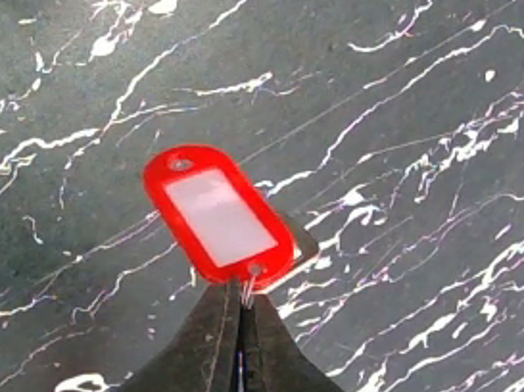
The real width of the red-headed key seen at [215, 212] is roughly 0.8 in.
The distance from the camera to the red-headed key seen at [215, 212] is 6.3 in.
